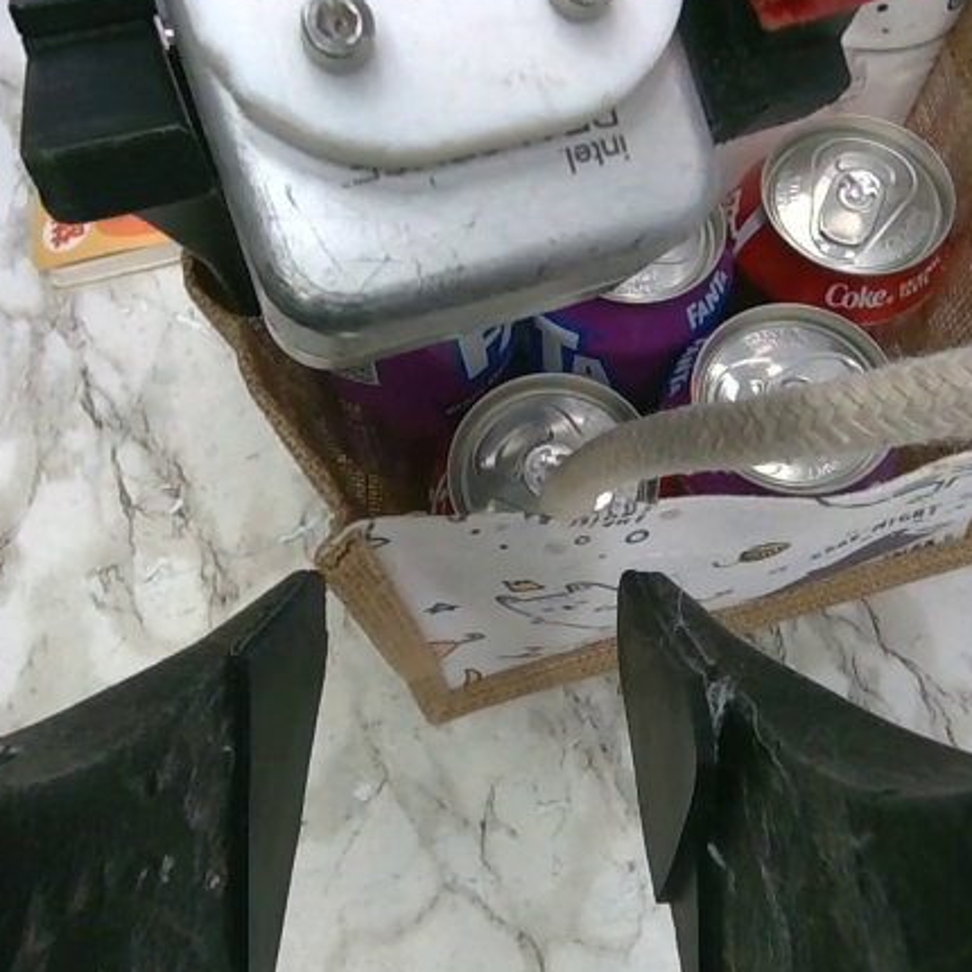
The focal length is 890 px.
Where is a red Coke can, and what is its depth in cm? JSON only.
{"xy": [842, 215], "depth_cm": 24.7}
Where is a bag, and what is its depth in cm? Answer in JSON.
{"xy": [487, 609], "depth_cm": 22.9}
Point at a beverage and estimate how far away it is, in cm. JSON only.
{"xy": [771, 349], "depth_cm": 23.6}
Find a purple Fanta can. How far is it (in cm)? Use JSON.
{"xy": [405, 401], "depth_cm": 23.8}
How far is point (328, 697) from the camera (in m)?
0.324
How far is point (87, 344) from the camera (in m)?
0.378
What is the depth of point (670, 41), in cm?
7.5
